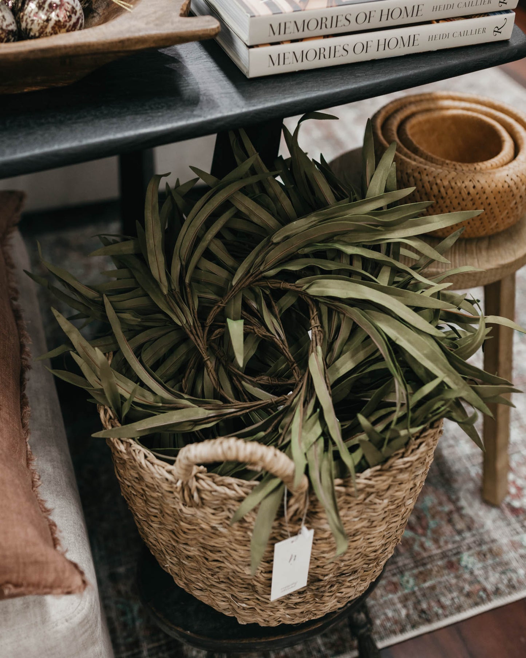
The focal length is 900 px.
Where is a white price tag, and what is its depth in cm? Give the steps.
Position in the image: (291, 563)
Endpoints: (275, 600), (305, 527)
Apparent span = sqrt((305 - 275)^2 + (600 - 527)^2) = 79 px
Physical span: about 8.7 cm
Distance from the camera = focal length * physical span / apparent span = 900 * 8.7 / 79 = 99.1 cm
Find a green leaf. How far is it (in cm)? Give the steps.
Position in the image: (154, 233)
Endpoints: (152, 177), (163, 293)
Apparent span = sqrt((163 - 152)^2 + (293 - 177)^2) = 117 px
Physical span: about 14.4 cm
Distance from the camera = focal length * physical span / apparent span = 900 * 14.4 / 117 = 110.8 cm
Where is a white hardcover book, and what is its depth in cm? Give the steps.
Position in the image: (361, 42)
Endpoints: (227, 53), (511, 29)
Apparent span = sqrt((511 - 227)^2 + (53 - 29)^2) = 285 px
Physical span: about 32.6 cm
Distance from the camera = focal length * physical span / apparent span = 900 * 32.6 / 285 = 102.9 cm
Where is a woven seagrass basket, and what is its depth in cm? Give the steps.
Position in the image: (223, 546)
Endpoints: (133, 514), (402, 533)
Apparent span = sqrt((402 - 133)^2 + (533 - 514)^2) = 270 px
Physical span: about 30.3 cm
Distance from the camera = focal length * physical span / apparent span = 900 * 30.3 / 270 = 101.0 cm
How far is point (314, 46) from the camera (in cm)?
100.5
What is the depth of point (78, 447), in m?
1.57
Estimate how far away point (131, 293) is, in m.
1.14
